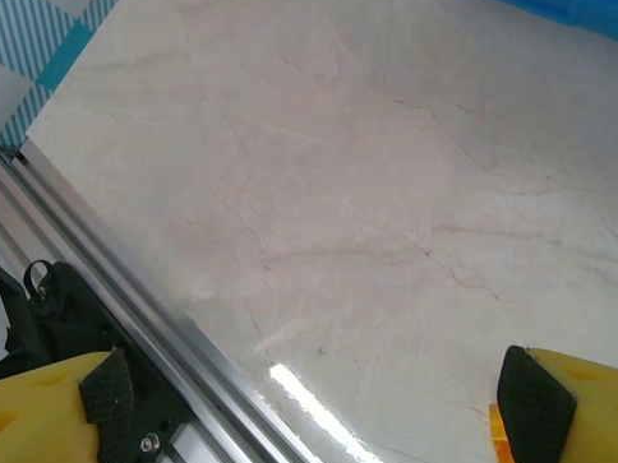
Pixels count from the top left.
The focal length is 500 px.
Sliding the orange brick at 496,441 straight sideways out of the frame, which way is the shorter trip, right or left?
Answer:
right
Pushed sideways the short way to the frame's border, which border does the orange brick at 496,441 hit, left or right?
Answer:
right
